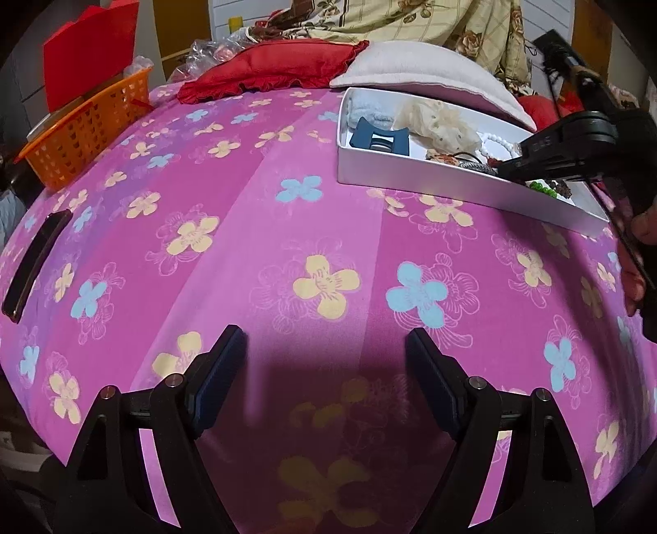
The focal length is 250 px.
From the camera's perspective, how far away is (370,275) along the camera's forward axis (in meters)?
0.144

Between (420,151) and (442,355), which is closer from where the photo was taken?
(442,355)

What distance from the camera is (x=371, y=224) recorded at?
0.553 ft

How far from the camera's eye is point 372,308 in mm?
132

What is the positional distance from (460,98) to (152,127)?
1.864 ft

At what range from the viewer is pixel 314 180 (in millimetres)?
198

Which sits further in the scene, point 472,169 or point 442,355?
point 472,169

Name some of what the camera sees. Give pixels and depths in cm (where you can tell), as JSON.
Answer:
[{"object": "orange basket", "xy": [82, 131]}, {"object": "white pillow", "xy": [423, 69], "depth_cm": 32.8}, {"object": "tray", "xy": [410, 176], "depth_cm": 17.8}]

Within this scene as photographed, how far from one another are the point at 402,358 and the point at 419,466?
0.056 m

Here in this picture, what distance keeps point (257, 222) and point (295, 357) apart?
0.097m

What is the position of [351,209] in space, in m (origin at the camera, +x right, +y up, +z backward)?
(0.019, 0.043, -0.177)

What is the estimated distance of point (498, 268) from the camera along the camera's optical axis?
5.79 inches

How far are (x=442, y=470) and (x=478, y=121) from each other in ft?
1.367

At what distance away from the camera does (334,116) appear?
28.6 centimetres

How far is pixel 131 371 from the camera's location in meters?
0.104

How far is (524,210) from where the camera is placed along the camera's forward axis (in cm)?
17.7

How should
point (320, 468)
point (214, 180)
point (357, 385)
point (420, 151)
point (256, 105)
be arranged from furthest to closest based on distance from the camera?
point (256, 105)
point (420, 151)
point (214, 180)
point (357, 385)
point (320, 468)

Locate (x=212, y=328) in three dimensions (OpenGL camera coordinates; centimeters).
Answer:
(-6.0, -3.2, -12.3)
